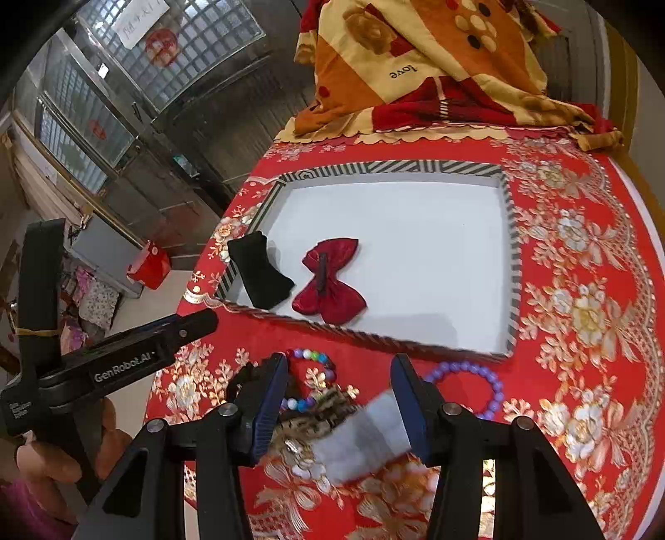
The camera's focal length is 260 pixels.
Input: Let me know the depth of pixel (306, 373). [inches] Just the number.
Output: 9.8
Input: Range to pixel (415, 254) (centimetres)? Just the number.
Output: 26.2
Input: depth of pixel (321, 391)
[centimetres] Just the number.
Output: 23.5
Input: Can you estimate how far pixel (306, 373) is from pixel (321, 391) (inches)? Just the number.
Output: 1.0
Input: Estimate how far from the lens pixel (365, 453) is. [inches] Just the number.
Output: 6.4
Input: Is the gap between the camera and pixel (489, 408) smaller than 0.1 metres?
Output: No
